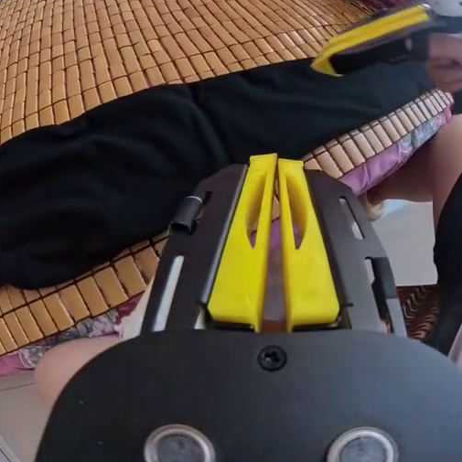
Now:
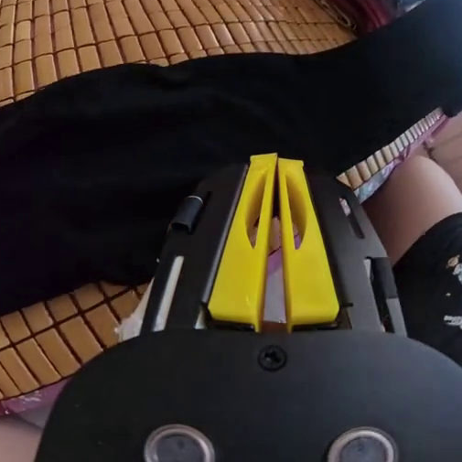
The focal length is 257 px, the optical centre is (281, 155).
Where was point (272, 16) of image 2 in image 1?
[326, 22]
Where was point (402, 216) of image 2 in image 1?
[452, 155]
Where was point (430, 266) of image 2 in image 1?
out of view
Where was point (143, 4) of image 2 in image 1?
[235, 24]
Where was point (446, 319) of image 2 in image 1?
out of view
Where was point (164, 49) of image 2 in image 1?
[260, 51]
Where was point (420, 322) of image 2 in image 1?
out of view
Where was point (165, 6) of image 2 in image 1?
[251, 24]
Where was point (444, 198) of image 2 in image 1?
out of view
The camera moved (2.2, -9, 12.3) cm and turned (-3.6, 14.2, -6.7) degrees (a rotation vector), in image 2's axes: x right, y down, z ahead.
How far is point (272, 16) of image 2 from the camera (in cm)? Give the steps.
Same point in image 1: (326, 22)
Lens distortion: too large to triangulate
Depth ≈ 38.6 cm
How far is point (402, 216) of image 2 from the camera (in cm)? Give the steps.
Same point in image 1: (452, 155)
Lens distortion: too large to triangulate
Depth ≈ 35.6 cm
